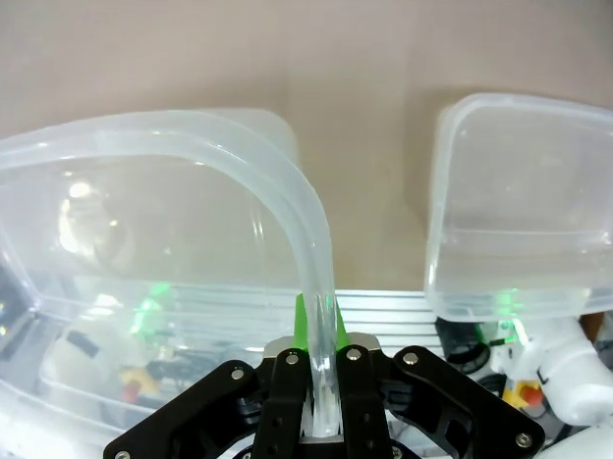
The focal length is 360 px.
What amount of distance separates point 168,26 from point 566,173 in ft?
1.512

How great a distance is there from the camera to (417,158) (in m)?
0.347

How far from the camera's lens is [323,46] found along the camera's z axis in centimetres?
30.7

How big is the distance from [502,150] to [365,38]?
18.0 cm

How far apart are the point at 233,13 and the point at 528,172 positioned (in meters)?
0.348

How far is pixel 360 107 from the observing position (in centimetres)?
33.0

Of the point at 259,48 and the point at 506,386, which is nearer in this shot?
the point at 259,48

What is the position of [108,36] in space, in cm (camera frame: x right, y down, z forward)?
(-21.8, -21.3, 31.2)

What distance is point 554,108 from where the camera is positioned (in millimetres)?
302

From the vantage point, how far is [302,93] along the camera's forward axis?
33.0 cm

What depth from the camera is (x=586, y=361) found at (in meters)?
0.402

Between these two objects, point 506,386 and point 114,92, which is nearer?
point 114,92

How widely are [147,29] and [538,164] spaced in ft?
1.452

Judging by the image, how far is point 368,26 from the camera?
0.295 m

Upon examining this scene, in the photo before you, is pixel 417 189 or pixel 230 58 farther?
pixel 417 189

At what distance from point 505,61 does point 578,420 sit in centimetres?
50.1

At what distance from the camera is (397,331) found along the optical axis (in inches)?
24.76

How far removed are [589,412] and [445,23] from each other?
1.794 ft

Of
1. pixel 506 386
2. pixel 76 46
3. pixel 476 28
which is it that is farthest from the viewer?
pixel 506 386

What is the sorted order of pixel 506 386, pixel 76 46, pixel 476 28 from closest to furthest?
pixel 476 28 → pixel 76 46 → pixel 506 386

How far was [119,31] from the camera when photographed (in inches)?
12.19

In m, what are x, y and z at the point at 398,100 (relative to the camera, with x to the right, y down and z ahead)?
(0.088, -0.125, 0.323)

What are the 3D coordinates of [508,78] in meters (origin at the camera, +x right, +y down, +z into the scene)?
(0.202, -0.153, 0.298)
